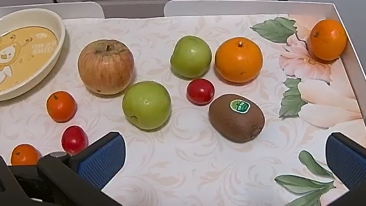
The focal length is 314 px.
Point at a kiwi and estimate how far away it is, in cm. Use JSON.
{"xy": [237, 117], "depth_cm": 32.7}
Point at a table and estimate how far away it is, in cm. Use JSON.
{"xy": [362, 89], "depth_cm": 37.0}
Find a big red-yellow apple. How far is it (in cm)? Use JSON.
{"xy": [105, 66], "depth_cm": 34.6}
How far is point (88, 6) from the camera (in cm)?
47.7
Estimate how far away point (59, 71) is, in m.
0.413
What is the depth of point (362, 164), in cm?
10.1
